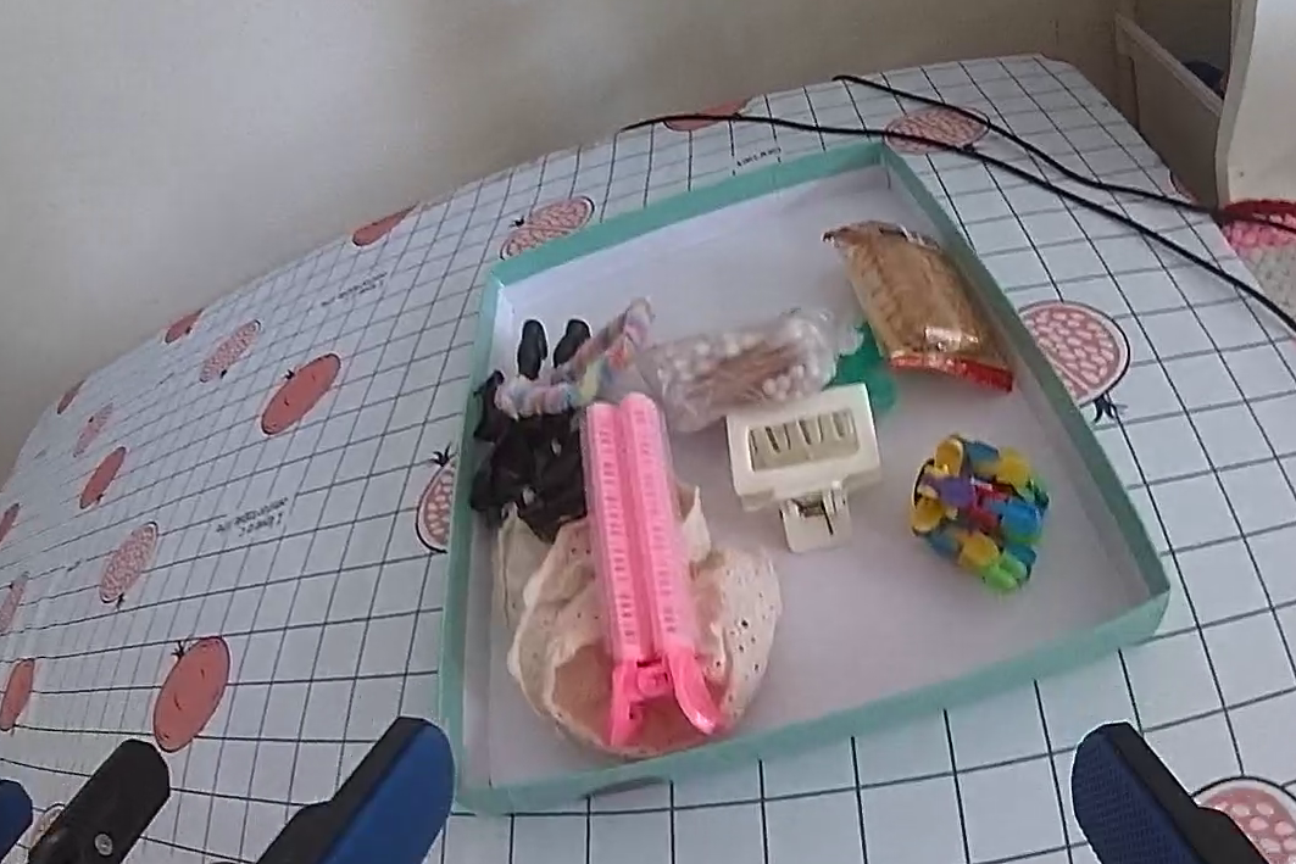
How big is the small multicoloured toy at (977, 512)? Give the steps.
Actual size ≈ 3.9 cm
Opposite edges: (963, 568), (994, 448)
Apparent size = √((994 − 963)² + (568 − 448)²) = 124 px
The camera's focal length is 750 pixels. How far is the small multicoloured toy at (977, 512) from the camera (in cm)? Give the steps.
Distance = focal length × actual size ÷ apparent size = 750 × 3.9 ÷ 124 = 23.6 cm
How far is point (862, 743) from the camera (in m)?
0.22
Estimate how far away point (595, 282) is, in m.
0.40
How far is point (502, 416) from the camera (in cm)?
30.6
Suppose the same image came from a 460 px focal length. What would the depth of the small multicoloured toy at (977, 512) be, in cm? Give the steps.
Distance = focal length × actual size ÷ apparent size = 460 × 3.9 ÷ 124 = 14.5 cm
